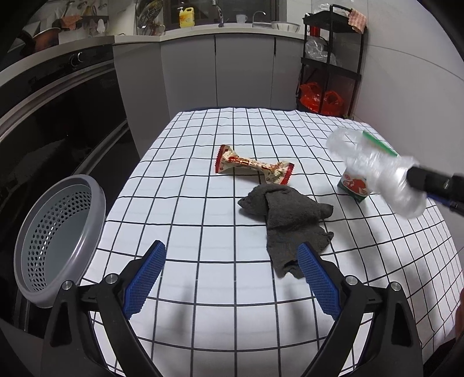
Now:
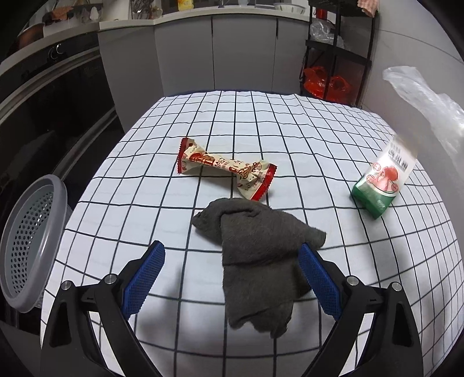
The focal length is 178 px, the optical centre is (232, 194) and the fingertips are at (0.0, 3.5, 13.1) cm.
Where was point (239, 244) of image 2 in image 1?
[280, 211]
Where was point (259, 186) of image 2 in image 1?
[281, 179]
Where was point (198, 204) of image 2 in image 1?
[237, 194]
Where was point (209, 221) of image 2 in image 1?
[255, 200]
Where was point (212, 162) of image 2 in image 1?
[248, 162]
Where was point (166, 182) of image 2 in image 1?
[205, 179]
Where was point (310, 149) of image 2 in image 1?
[313, 154]
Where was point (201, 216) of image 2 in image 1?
[245, 199]
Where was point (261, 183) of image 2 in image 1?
[283, 177]
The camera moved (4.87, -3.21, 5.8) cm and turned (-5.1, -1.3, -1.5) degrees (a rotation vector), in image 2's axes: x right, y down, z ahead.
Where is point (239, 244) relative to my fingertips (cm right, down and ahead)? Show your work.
Match in image 1: (280, 211)
Lens distortion: small
Without the rotation = (280, 211) rotated by (5.1, 1.3, 1.5) degrees = (284, 196)
Parallax in y = 196 - 244 = -48 px
Pixels from centre = 196 - 194 = 2 px
Depth = (focal length * move down - pixels from centre * move ahead) / parallax = (178 * (-3.21) - 2 * 5.8) / (-48) = (-571.38 - 11.6) / (-48) = -582.98 / (-48) = 12.1 cm
Right of the camera = (x - centre x) * depth / focal length = (239 - 232) * 12.1 / 178 = 0.5 cm
Down from the camera = (y - centre y) * depth / focal length = (244 - 194) * 12.1 / 178 = 3.4 cm
From the fingertips = (right, down, depth) - fingertips = (0.5, 3.4, 12.1) - (0.0, 3.5, 13.1) = (0.5, -0.1, -1.0) cm
Would closing now pinch that exact spot? yes
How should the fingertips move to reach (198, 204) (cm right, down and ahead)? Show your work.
Match in image 1: (237, 194)
Lens distortion: small
Without the rotation = (237, 194) rotated by (5.1, 1.3, 1.5) degrees = (241, 178)
Parallax in x = 241 - 198 = 43 px
Pixels from centre = 241 - 232 = 9 px
Depth = (focal length * move right - pixels from centre * move ahead) / parallax = (178 * 4.87 - 9 * 5.8) / 43 = (866.86 - 52.2) / 43 = 814.66 / 43 = 18.9 cm
Right of the camera = (x - centre x) * depth / focal length = (198 - 232) * 18.9 / 178 = -3.6 cm
Down from the camera = (y - centre y) * depth / focal length = (204 - 194) * 18.9 / 178 = 1.1 cm
From the fingertips = (right, down, depth) - fingertips = (-3.6, 1.1, 18.9) - (0.0, 3.5, 13.1) = (-3.6, -2.4, 5.8) cm
Would closing now pinch that exact spot? no
